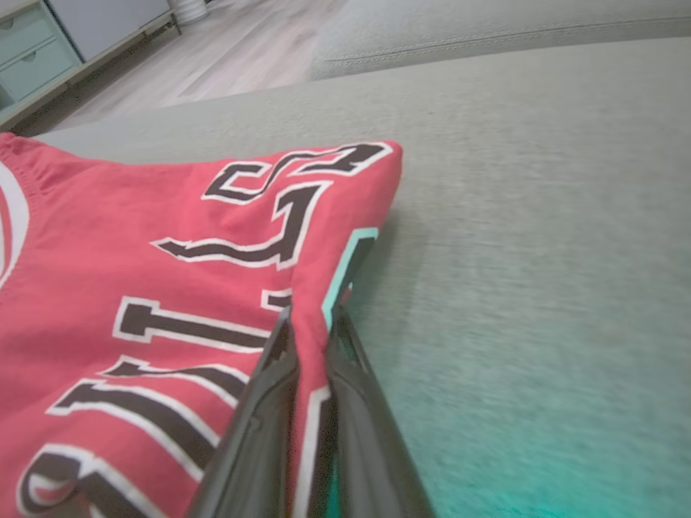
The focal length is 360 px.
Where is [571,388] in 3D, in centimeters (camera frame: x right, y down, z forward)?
(5.6, 3.2, 9.1)

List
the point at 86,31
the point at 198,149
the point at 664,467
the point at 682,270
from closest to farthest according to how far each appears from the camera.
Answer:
the point at 664,467 → the point at 682,270 → the point at 198,149 → the point at 86,31

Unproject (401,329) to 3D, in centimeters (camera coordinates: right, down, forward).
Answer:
(1.7, 2.2, 11.1)

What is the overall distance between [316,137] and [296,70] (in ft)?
4.631

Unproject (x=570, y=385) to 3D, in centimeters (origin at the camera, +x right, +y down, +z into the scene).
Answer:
(5.6, 3.2, 9.2)

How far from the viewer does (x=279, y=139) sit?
21.3 centimetres

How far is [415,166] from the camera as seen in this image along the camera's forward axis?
0.166 metres

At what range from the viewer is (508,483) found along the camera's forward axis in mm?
79

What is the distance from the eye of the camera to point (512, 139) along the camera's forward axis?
16.7 cm

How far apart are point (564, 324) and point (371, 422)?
71 mm

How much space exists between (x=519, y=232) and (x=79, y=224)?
168 millimetres

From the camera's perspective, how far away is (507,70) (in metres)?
0.214

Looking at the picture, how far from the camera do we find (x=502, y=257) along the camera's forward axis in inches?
4.83

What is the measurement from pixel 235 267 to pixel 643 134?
16.9 centimetres

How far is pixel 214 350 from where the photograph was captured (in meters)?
0.102

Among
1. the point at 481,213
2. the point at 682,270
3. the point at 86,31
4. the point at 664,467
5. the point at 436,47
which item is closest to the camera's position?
the point at 664,467

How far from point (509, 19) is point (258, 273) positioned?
0.426m

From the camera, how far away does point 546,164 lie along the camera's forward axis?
0.496ft

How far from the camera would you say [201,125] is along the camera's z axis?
0.858 ft

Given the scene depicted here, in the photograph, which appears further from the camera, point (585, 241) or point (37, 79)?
point (37, 79)

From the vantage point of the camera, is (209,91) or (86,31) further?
(86,31)

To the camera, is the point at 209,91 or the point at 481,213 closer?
the point at 481,213

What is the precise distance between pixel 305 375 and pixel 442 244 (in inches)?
3.01
